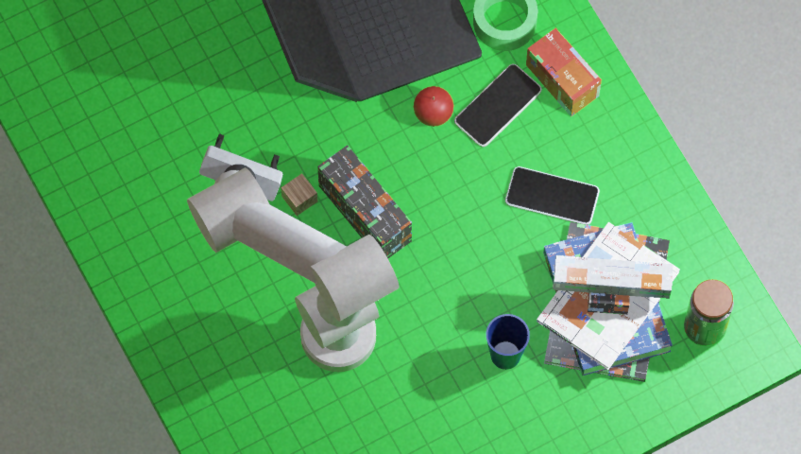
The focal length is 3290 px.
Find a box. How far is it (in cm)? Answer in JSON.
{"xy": [612, 276], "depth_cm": 529.1}
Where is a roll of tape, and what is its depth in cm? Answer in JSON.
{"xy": [501, 36], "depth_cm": 554.9}
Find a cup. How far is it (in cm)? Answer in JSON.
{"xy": [507, 340], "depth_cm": 540.1}
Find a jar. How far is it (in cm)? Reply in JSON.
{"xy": [708, 312], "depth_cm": 527.5}
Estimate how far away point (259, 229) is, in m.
5.016
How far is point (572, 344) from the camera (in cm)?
535.9
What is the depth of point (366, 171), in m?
5.415
